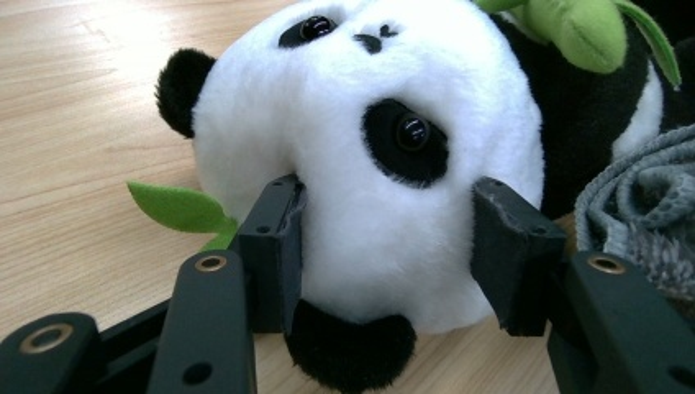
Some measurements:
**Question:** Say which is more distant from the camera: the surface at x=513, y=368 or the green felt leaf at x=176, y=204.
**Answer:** the surface at x=513, y=368

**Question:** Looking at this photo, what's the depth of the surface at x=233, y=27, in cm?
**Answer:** 25.5 centimetres

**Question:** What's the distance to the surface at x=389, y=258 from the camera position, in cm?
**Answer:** 11.2 centimetres

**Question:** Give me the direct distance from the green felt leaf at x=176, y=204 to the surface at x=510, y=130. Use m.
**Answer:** 0.115 metres

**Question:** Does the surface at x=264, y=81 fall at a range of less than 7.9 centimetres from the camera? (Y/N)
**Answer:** N

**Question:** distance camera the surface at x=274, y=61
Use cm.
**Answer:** 11.8 centimetres

